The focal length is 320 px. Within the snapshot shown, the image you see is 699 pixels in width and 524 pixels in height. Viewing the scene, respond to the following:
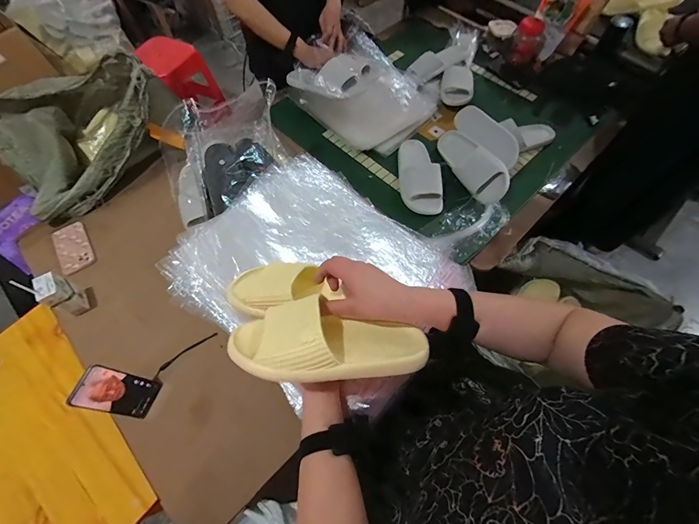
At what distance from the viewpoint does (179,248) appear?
547mm

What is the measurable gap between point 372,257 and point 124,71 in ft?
3.871

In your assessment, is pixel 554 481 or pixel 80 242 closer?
pixel 554 481

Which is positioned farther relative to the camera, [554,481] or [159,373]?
[159,373]

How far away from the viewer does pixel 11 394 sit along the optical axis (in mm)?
755

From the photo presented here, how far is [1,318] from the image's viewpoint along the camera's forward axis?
1.586m

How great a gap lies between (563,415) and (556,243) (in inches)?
36.31

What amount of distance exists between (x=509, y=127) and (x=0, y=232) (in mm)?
1837

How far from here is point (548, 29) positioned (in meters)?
1.348

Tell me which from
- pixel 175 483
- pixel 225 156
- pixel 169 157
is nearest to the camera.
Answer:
pixel 175 483

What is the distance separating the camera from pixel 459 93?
120.6 centimetres

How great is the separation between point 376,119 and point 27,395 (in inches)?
46.56

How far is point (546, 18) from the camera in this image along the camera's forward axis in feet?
4.386

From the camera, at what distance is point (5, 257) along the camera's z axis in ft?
3.854

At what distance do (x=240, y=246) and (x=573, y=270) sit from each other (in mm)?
1011

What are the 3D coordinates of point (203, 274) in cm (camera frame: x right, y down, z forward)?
(-24.5, 2.1, 53.9)

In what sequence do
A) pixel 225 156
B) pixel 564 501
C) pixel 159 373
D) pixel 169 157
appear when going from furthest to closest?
pixel 169 157 → pixel 225 156 → pixel 159 373 → pixel 564 501

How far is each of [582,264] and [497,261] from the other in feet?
1.025

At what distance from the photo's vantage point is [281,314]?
426mm

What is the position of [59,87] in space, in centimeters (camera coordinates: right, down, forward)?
(-98.8, -59.5, 110.0)

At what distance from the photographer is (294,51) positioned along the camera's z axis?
3.511ft

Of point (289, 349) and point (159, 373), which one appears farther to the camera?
point (159, 373)

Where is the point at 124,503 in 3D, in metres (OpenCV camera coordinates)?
(-0.461, 0.494, 0.659)
